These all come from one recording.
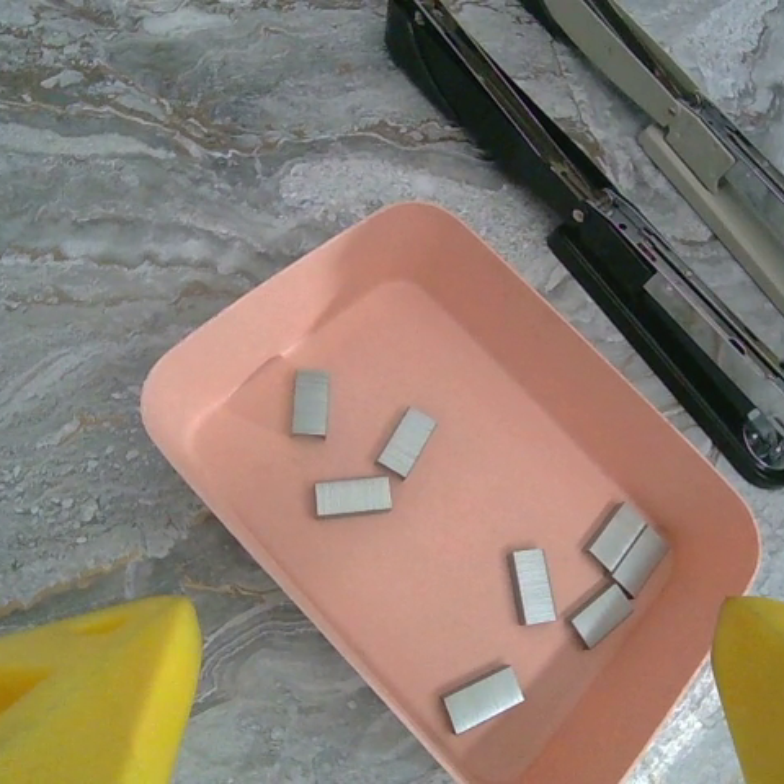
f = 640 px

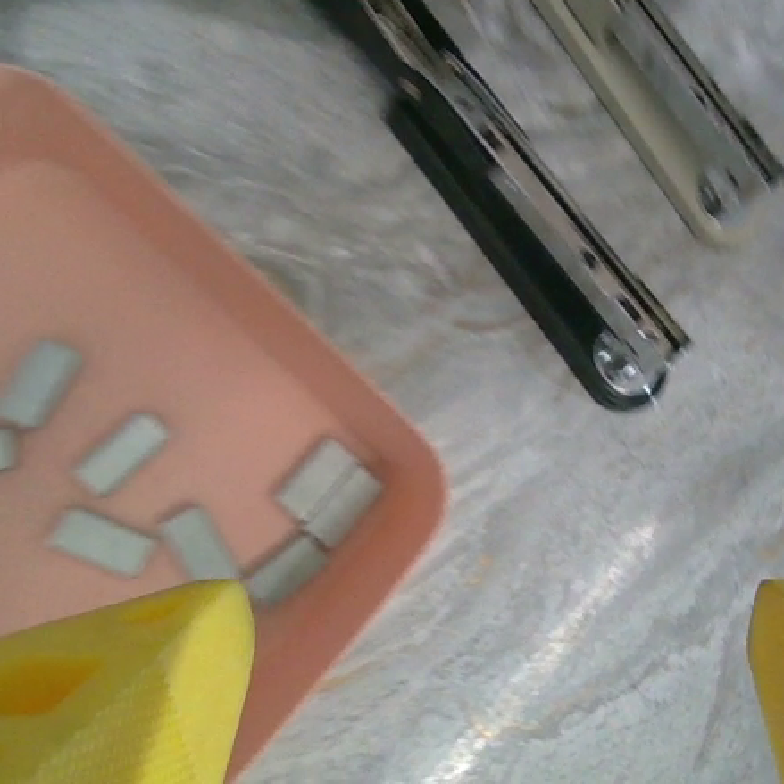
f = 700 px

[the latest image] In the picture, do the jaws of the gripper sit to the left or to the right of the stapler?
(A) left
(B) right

A

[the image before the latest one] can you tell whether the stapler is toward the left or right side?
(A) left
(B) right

B

